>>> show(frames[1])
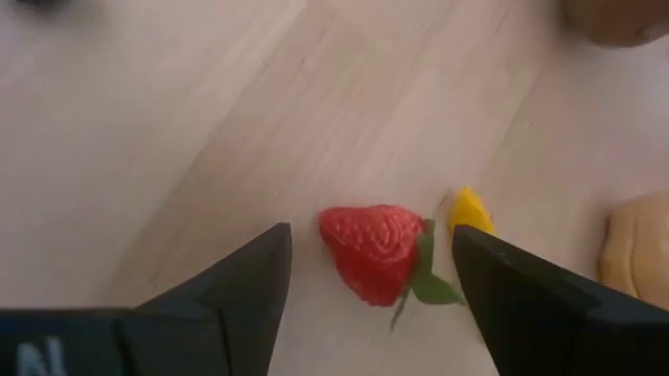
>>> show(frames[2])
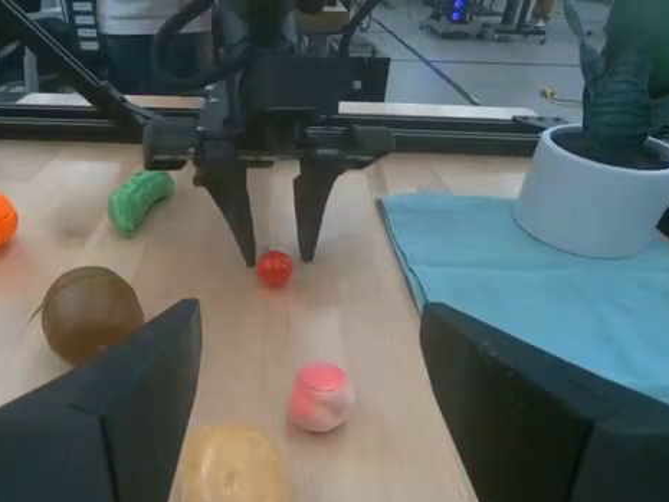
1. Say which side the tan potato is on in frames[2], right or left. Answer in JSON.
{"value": "left"}
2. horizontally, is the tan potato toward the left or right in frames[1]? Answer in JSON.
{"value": "right"}
